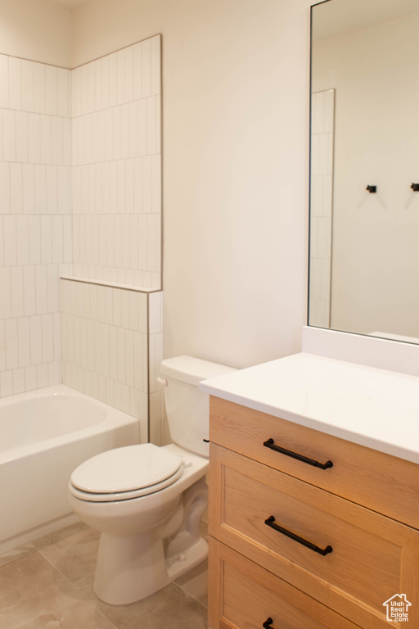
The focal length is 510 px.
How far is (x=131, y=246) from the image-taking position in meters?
2.57

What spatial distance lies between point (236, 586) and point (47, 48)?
8.88ft

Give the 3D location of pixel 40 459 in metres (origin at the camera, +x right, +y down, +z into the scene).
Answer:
(-0.71, 0.61, 2.16)

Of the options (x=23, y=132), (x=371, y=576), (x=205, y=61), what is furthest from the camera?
(x=23, y=132)

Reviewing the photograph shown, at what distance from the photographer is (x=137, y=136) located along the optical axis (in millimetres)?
2469

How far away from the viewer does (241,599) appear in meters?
1.46

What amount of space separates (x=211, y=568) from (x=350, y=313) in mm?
907

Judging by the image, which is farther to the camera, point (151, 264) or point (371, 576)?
point (151, 264)

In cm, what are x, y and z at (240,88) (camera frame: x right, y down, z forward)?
(12, -87, 199)

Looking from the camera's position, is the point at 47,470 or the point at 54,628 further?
the point at 47,470

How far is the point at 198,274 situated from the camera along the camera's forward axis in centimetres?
227

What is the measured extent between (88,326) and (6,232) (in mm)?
653

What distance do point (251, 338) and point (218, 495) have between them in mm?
751

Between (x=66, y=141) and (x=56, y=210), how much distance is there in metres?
0.39

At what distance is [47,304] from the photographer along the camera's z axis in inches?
115

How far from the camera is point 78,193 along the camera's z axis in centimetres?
288

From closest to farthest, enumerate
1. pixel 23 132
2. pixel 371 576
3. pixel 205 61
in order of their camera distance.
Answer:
pixel 371 576
pixel 205 61
pixel 23 132

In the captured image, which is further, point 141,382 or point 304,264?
point 141,382

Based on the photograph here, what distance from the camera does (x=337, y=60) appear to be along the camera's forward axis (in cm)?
166

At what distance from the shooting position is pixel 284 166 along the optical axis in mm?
1874

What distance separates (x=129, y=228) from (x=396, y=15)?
149 cm

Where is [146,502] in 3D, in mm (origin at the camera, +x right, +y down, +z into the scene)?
(-211, 632, 1731)

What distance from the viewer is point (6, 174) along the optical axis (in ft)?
8.75
